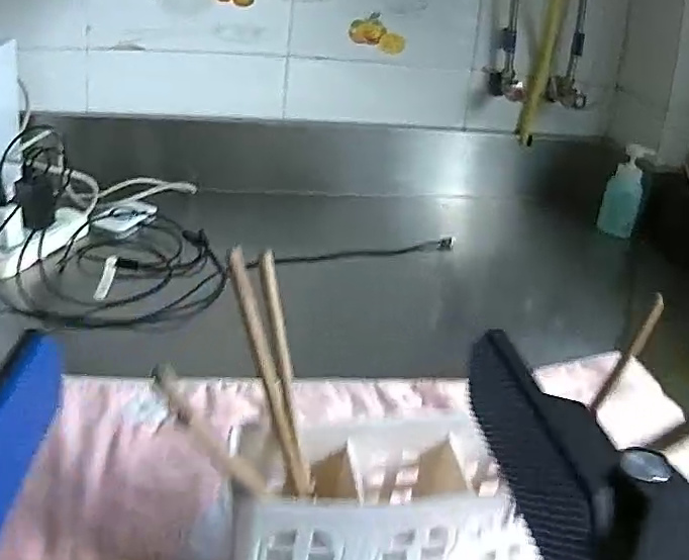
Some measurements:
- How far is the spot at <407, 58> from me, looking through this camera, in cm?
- 100.7 centimetres.
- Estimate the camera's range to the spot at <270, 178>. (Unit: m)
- 1.038 metres.
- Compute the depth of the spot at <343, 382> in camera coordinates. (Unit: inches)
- 23.6 inches.
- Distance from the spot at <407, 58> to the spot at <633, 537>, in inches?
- 40.2 inches.
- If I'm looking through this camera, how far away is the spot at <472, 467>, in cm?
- 36.2 centimetres.
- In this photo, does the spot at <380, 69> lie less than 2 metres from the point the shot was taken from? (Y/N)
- Y.
